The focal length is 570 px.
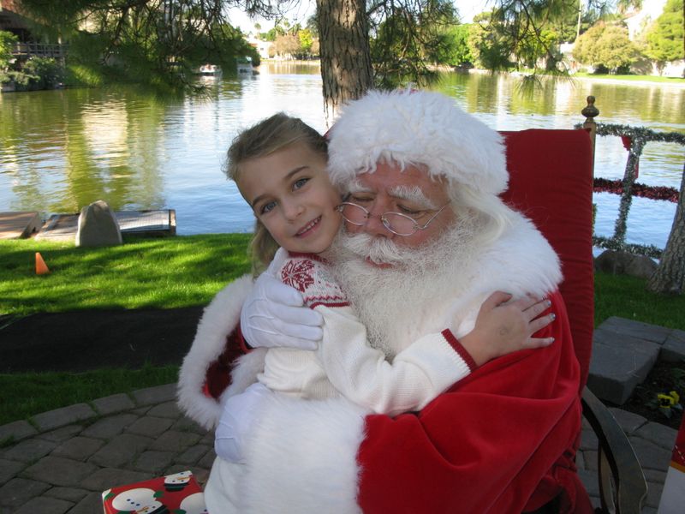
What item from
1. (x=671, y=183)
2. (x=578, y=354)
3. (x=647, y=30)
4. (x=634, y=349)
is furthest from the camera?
(x=647, y=30)

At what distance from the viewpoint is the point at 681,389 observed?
3.71 m

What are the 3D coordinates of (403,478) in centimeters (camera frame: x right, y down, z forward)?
(14, 51, 131)

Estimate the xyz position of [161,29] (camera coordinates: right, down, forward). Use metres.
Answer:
(-1.80, -2.26, 5.68)

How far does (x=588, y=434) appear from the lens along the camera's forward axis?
337 centimetres

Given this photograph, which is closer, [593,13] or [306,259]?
[306,259]

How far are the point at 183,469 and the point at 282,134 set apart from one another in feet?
6.78

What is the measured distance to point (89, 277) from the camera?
20.9ft

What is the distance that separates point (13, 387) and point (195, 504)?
2.48 m

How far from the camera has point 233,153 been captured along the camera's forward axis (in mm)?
1920

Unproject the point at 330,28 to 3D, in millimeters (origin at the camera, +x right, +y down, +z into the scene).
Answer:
(-84, -1663, 4168)

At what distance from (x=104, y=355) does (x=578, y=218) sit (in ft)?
12.0

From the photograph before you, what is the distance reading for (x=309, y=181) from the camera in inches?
74.3

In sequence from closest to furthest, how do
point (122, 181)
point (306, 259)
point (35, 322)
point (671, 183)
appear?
1. point (306, 259)
2. point (35, 322)
3. point (671, 183)
4. point (122, 181)

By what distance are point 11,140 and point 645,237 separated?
69.7 ft

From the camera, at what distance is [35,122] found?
2536 centimetres

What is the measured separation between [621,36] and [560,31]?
108 ft

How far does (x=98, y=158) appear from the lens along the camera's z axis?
17703mm

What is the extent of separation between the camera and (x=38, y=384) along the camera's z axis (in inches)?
156

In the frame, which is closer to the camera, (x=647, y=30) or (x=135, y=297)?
(x=135, y=297)

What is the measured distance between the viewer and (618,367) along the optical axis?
146 inches

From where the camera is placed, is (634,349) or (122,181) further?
(122,181)

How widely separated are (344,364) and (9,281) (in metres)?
5.93
